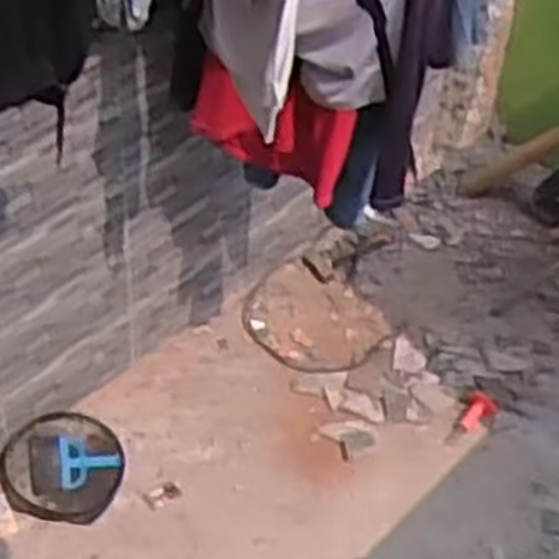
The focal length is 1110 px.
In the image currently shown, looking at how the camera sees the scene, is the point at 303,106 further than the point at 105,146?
No

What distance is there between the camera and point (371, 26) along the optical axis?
1819 millimetres

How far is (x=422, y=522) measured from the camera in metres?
2.500

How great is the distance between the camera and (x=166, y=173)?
2.430 m

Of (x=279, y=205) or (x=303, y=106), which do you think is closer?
(x=303, y=106)

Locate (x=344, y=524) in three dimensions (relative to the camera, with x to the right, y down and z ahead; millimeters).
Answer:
(148, 555, 2510)

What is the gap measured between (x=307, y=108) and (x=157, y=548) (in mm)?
1025

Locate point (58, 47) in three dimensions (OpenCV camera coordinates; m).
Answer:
(-0.230, -0.241, 1.165)

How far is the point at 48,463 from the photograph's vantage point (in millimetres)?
2466

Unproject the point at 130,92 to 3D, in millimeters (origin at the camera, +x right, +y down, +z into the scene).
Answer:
(-294, -368, 2208)

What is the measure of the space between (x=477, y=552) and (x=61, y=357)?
3.372 feet

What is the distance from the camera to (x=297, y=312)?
9.614 feet

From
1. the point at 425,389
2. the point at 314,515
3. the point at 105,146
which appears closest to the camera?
the point at 105,146

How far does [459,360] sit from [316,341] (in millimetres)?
373

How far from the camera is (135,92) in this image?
7.256ft

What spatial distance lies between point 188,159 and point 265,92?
769 mm

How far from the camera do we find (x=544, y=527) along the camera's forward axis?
251.6 centimetres

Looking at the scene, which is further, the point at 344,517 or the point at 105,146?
the point at 344,517

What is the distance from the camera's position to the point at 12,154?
2062mm

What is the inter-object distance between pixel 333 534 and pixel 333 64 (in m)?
1.108

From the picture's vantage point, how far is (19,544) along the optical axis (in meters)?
2.383

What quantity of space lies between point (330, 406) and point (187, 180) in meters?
0.674

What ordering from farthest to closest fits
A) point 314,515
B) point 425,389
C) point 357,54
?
point 425,389 → point 314,515 → point 357,54
